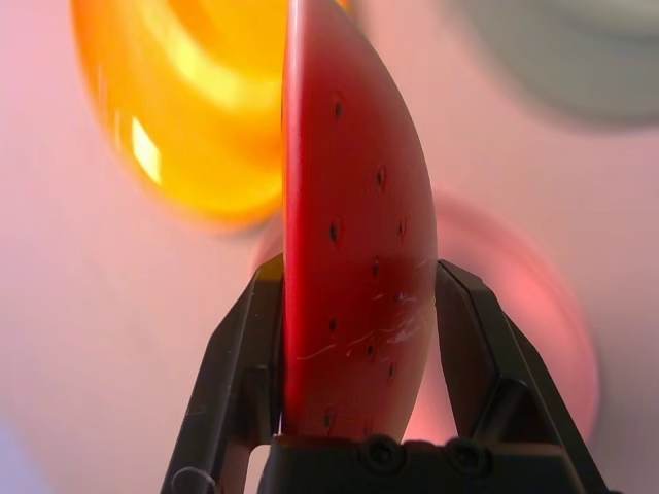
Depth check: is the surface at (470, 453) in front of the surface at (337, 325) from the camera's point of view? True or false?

true

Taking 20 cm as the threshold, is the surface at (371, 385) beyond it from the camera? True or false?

false

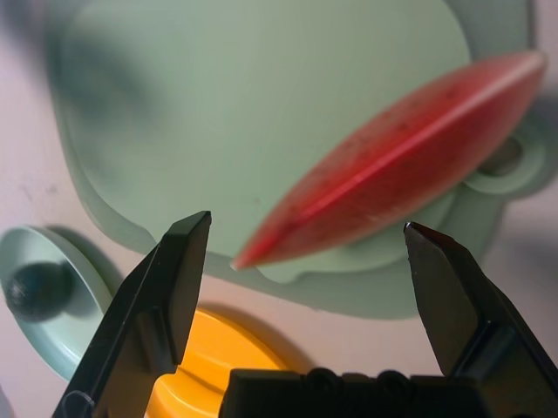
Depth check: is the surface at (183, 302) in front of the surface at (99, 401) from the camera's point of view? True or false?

false

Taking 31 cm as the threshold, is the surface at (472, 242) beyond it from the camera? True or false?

false

